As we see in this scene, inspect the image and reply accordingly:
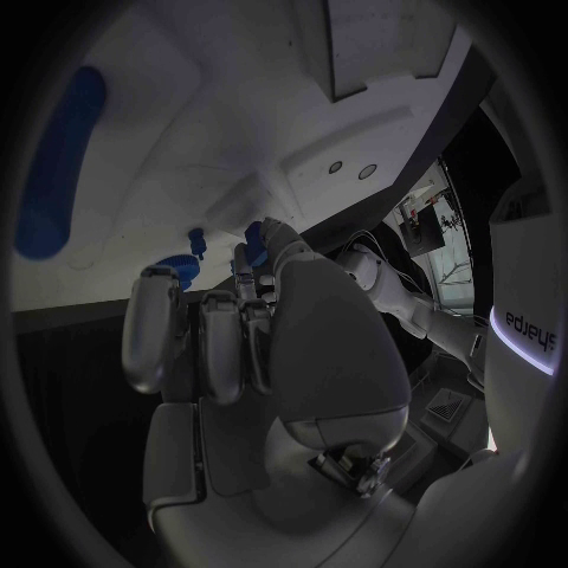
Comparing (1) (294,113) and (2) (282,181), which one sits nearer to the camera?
(1) (294,113)

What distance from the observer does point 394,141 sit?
0.327 feet

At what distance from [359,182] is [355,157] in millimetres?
53

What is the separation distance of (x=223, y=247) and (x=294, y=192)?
0.340 feet

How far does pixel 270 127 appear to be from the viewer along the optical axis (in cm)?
7.1

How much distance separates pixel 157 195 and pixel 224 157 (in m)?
0.04

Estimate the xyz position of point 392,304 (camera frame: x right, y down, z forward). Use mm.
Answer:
(324, 49, 392)

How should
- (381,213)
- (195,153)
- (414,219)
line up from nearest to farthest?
(195,153) → (381,213) → (414,219)

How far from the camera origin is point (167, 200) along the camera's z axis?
8.2 centimetres

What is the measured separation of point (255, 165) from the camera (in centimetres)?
9.3

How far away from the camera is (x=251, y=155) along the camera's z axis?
0.09 meters

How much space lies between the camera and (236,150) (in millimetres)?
77

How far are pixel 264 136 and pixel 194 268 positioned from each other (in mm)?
138

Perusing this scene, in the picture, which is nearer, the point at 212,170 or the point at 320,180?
the point at 212,170

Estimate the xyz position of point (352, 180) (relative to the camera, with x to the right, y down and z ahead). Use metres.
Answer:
(0.076, -0.088, 0.146)

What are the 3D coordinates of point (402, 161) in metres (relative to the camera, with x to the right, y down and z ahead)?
(0.151, -0.121, 0.139)

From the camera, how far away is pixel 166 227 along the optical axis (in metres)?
0.10

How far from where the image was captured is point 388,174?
163 mm

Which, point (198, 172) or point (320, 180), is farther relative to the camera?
point (320, 180)

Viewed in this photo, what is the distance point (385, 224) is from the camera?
1.14 meters

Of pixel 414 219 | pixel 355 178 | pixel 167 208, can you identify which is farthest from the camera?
pixel 414 219

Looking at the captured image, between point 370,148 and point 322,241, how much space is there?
306 mm

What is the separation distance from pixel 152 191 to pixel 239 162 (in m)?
0.06
